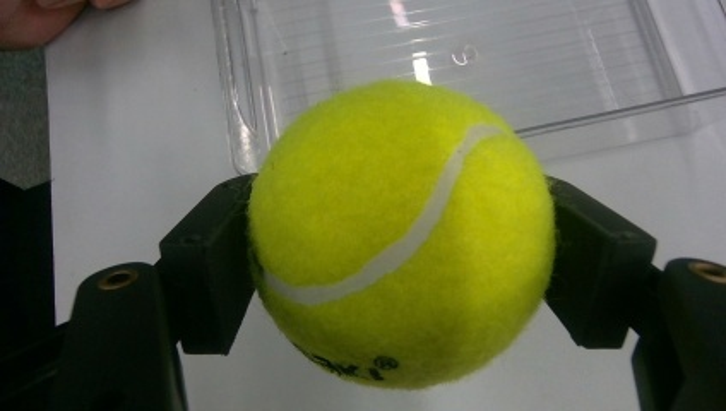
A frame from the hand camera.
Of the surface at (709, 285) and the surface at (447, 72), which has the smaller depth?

The surface at (709, 285).

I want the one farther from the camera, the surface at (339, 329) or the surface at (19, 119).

The surface at (19, 119).

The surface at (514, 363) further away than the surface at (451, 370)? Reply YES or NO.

YES.

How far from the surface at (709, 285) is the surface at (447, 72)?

198 millimetres.

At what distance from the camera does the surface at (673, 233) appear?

210 millimetres.

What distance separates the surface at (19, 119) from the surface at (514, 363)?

1445 millimetres.

